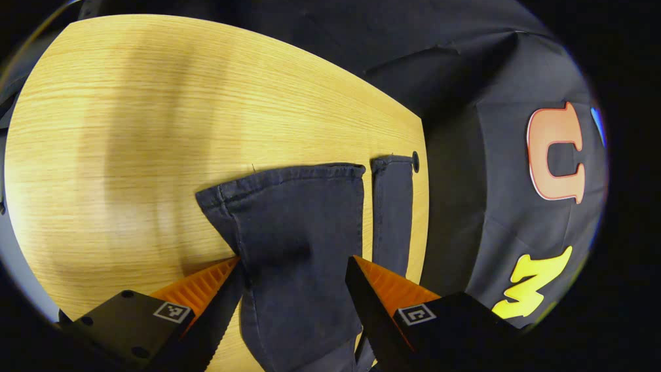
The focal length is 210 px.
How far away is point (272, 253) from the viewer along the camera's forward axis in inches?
5.95

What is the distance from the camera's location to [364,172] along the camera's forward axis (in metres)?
0.254

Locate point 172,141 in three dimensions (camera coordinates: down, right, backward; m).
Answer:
(-0.031, -0.097, -0.100)

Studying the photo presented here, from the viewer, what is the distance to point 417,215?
0.485 m

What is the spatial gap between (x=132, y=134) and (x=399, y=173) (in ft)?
1.185

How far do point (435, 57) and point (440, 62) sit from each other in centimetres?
2.3

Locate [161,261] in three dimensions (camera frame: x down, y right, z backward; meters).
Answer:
(0.056, -0.103, -0.091)

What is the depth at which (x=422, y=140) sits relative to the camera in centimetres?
56.5

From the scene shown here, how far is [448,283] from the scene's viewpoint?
543 mm

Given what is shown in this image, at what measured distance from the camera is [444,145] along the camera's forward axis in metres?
0.551

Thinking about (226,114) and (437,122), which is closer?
(226,114)

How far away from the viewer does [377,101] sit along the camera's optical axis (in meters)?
0.324

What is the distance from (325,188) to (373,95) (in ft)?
0.734

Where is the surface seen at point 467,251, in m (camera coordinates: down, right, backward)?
(0.223, 0.424, -0.510)

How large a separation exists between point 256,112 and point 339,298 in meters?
0.237

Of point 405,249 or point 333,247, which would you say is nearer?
point 333,247

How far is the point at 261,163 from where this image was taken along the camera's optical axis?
0.506 ft

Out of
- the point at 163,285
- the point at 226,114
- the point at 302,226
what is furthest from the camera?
the point at 302,226

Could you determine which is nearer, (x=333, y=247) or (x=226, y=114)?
(x=226, y=114)

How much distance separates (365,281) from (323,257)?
0.086 m

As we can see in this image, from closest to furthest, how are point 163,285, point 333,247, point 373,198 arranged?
1. point 163,285
2. point 333,247
3. point 373,198

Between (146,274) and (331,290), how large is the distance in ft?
0.589

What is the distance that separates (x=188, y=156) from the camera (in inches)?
4.32
